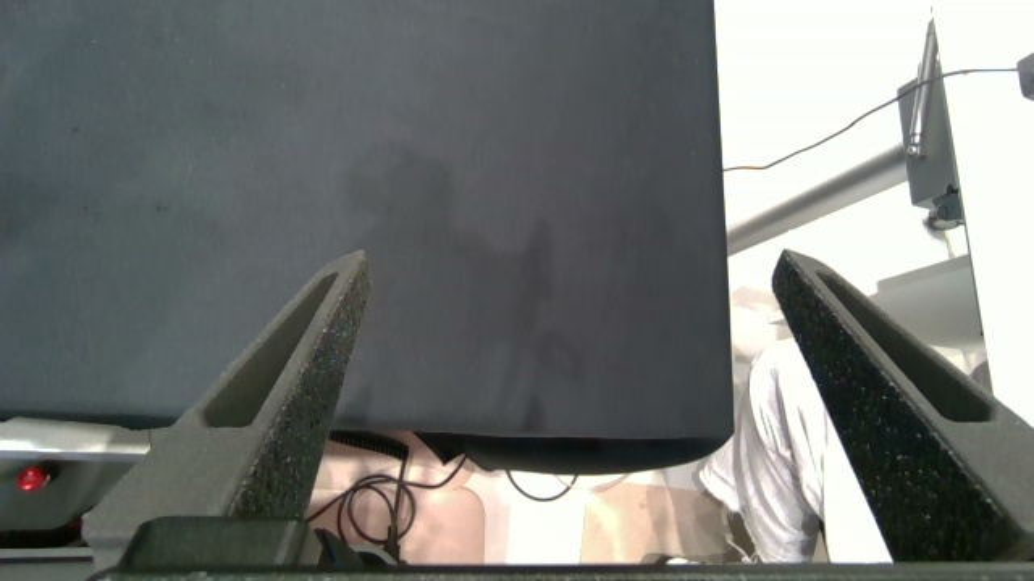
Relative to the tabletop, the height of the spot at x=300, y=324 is 21 centimetres.
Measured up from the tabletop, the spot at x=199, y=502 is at 23 centimetres.
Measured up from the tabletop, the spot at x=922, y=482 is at 25 centimetres.
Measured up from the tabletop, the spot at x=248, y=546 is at 24 centimetres.
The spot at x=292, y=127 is 0 centimetres above the tabletop.
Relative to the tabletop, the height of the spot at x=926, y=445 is 25 centimetres.
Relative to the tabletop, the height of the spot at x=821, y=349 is 23 centimetres.
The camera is 31 centimetres above the tabletop.
